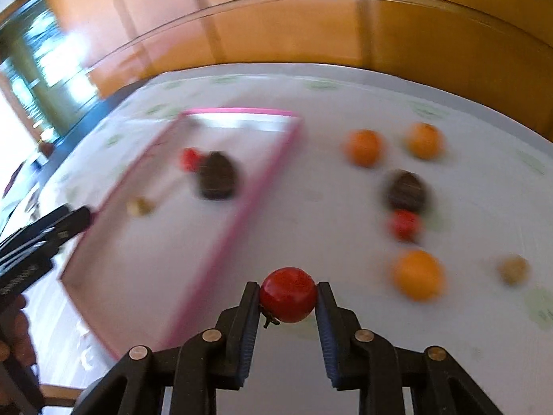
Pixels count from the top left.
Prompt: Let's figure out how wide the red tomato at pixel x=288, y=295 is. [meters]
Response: About 0.027 m

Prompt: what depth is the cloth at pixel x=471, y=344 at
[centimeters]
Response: About 13.3 cm

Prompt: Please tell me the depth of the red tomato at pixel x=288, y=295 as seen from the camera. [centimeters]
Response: About 10.6 cm

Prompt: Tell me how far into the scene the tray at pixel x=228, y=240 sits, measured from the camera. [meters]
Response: About 0.202 m

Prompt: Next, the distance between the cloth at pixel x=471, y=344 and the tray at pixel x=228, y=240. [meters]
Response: About 0.219 m

